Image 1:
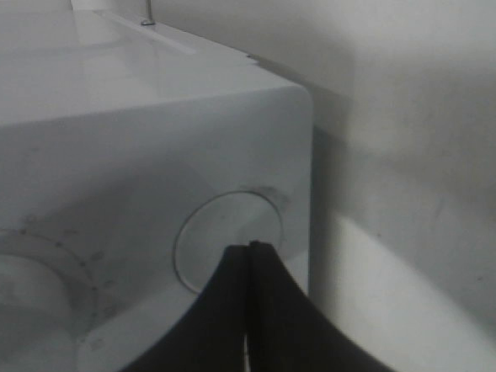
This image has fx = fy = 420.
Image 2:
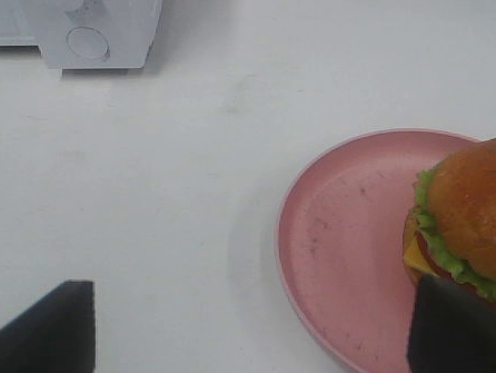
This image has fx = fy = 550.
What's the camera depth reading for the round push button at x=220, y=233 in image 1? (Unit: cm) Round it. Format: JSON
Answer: {"answer_cm": 12}
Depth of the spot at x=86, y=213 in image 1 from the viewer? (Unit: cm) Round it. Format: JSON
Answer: {"answer_cm": 10}
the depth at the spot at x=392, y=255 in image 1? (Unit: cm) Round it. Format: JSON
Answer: {"answer_cm": 13}
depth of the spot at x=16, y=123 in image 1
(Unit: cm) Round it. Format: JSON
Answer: {"answer_cm": 9}
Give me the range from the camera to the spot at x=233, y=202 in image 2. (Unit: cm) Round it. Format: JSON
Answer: {"answer_cm": 44}
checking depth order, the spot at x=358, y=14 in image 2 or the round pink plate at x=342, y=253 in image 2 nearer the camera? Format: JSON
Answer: {"answer": "round pink plate at x=342, y=253 in image 2"}
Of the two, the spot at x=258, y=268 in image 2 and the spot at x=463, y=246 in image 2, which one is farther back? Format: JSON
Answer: {"answer": "spot at x=258, y=268 in image 2"}
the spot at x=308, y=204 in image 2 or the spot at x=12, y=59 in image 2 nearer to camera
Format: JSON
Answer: {"answer": "spot at x=308, y=204 in image 2"}
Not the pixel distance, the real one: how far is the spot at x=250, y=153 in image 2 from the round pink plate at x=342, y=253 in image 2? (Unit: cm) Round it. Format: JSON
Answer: {"answer_cm": 12}
